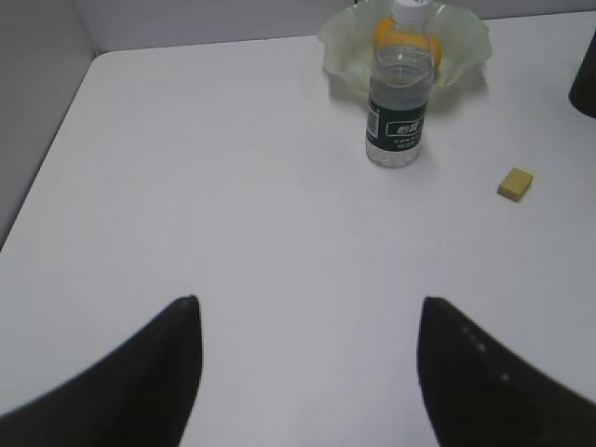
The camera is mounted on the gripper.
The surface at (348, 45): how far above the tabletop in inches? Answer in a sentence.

Its height is 1.1 in.

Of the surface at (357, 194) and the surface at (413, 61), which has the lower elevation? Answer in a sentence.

It's the surface at (357, 194).

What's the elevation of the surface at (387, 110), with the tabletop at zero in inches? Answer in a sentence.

It's 2.9 in up.

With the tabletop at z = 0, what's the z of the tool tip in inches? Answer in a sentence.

The drop is 9.3 in.

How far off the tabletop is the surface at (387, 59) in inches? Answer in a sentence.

Its height is 4.7 in.

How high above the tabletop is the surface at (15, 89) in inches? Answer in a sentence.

Its height is 3.2 in.

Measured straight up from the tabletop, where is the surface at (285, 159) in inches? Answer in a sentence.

It's 0.0 in up.

